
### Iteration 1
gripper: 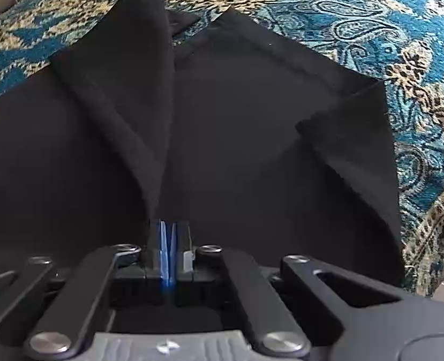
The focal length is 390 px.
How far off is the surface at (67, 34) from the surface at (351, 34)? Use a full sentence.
Measured in 3D, the distance from the surface at (351, 34) to the surface at (67, 34) is 22.7 centimetres.
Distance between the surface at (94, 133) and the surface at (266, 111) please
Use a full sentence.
From the surface at (94, 133) to the surface at (266, 111) it is 9.8 centimetres.
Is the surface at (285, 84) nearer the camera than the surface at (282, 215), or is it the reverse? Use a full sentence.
Weighing the surface at (285, 84) against the surface at (282, 215) for camera distance, the nearer is the surface at (282, 215).

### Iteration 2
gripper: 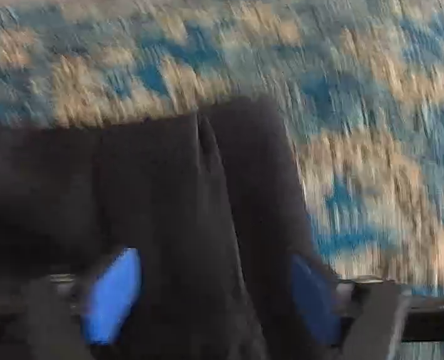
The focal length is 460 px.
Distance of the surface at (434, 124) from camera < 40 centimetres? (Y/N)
Y
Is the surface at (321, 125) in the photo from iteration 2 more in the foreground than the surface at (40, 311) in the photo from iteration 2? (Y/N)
N
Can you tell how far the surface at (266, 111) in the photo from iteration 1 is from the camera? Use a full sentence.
The surface at (266, 111) in the photo from iteration 1 is at a depth of 22.6 centimetres.
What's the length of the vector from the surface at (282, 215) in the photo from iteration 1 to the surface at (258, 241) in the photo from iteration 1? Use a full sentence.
The distance of the surface at (282, 215) in the photo from iteration 1 from the surface at (258, 241) in the photo from iteration 1 is about 1.8 centimetres.
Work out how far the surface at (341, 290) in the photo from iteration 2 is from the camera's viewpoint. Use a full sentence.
Along the camera's viewing axis, the surface at (341, 290) in the photo from iteration 2 is 9.6 centimetres out.
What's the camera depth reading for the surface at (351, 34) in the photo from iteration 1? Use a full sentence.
Seen from the camera, the surface at (351, 34) in the photo from iteration 1 lies at a depth of 28.4 centimetres.
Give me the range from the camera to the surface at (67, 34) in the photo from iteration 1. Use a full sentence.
Seen from the camera, the surface at (67, 34) in the photo from iteration 1 lies at a depth of 29.1 centimetres.
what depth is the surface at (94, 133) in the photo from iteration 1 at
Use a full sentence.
The distance between the lens and the surface at (94, 133) in the photo from iteration 1 is 21.2 centimetres.
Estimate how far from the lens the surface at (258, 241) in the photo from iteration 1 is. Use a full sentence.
The camera sees the surface at (258, 241) in the photo from iteration 1 at a depth of 18.1 centimetres.
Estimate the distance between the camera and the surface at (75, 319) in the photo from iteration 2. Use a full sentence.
The estimated depth of the surface at (75, 319) in the photo from iteration 2 from the camera is 8.0 centimetres.
